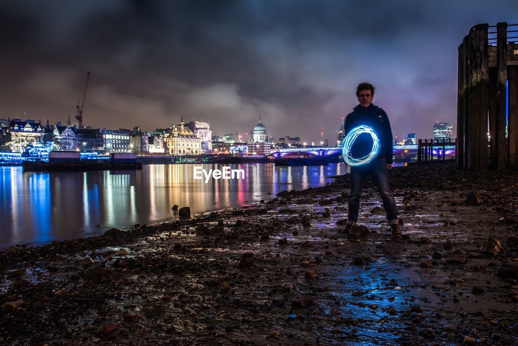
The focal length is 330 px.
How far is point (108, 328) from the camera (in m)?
3.504
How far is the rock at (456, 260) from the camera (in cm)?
500.0
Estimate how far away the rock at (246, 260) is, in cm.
545.3
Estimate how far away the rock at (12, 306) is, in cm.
420.3
